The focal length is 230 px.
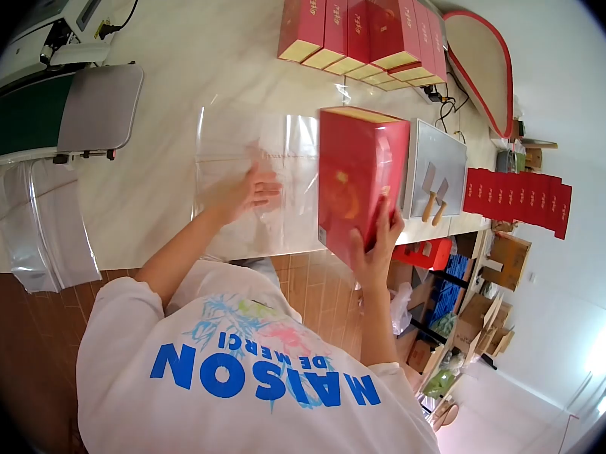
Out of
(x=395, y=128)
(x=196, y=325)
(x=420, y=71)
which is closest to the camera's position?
(x=196, y=325)

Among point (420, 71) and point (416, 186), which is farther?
point (416, 186)

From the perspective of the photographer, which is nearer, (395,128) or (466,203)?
(395,128)

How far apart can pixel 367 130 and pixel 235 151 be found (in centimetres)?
34.3

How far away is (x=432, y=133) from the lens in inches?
24.77

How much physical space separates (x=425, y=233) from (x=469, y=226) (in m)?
0.577

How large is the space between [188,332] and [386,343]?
32.9 cm

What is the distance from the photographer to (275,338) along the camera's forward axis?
27.1cm

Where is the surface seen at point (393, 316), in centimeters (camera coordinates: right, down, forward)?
(76.5, 76.1, 176.5)

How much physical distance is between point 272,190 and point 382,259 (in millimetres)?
271

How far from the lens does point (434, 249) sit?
1604mm

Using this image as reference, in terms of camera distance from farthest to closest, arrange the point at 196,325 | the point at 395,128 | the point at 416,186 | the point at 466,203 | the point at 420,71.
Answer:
the point at 466,203, the point at 416,186, the point at 420,71, the point at 395,128, the point at 196,325

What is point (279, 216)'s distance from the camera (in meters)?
0.593

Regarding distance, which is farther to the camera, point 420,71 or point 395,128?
point 420,71

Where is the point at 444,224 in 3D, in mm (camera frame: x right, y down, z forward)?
(721, -15, 1036)

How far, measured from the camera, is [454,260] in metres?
2.432

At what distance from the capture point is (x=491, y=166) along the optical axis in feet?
4.089

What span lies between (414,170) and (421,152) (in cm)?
6.3

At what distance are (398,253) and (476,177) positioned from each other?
3.194ft

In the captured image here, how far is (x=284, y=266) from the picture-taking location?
1448mm

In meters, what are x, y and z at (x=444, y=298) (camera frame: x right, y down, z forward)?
(1.885, 0.955, 2.596)

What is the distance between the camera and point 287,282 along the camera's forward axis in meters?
1.504

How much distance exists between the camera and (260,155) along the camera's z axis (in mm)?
537
